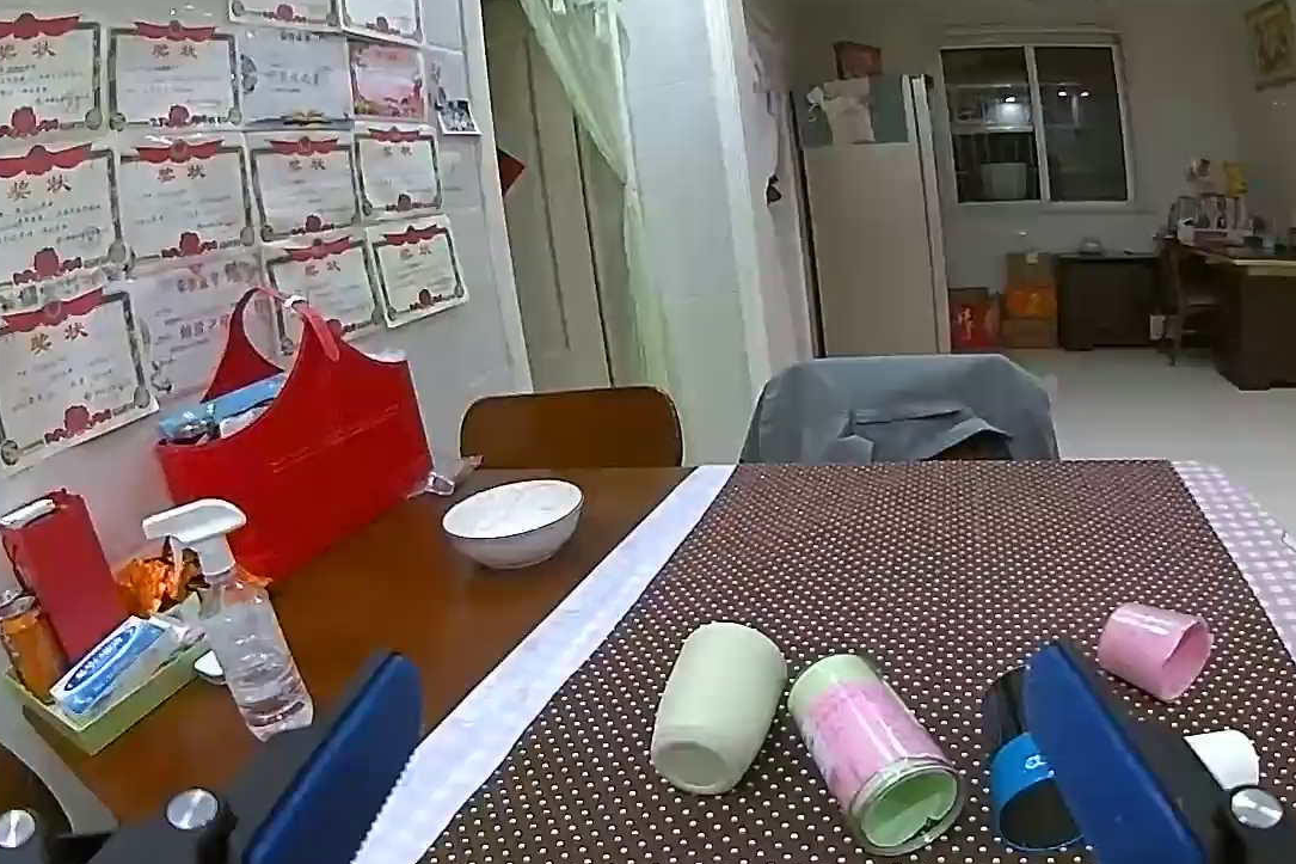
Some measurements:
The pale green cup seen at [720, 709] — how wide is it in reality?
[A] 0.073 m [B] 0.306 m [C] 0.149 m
[A] 0.073 m
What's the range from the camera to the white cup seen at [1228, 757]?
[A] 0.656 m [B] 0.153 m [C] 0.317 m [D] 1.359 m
[C] 0.317 m
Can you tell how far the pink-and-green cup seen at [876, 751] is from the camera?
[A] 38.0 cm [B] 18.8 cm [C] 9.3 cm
[A] 38.0 cm
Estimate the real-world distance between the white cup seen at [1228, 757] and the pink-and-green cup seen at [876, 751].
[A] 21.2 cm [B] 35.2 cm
[A] 21.2 cm
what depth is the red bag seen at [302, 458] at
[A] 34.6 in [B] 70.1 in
[A] 34.6 in
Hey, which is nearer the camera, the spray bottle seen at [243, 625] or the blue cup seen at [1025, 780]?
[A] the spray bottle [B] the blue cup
[B] the blue cup
